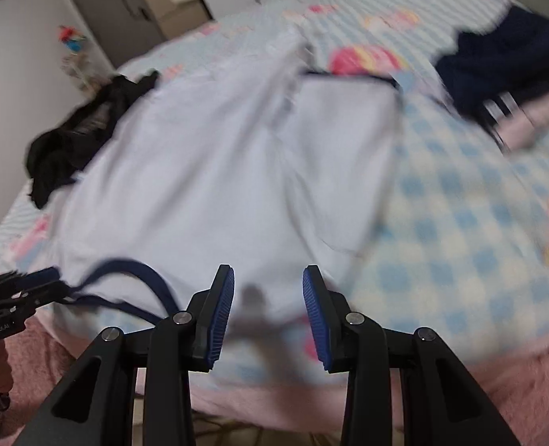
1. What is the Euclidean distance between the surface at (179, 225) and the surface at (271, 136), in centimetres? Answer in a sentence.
The surface at (271, 136) lies at a distance from the surface at (179, 225) of about 11.0 centimetres.
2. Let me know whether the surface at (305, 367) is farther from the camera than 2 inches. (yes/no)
yes
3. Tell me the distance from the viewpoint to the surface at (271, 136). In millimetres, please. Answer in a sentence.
The z-distance from the camera to the surface at (271, 136) is 204 millimetres.
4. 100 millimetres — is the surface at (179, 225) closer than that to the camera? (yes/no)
no
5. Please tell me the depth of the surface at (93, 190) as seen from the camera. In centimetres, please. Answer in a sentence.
In this image, the depth of the surface at (93, 190) is roughly 28.0 centimetres.
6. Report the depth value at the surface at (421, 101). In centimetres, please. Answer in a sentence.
In this image, the depth of the surface at (421, 101) is roughly 17.0 centimetres.
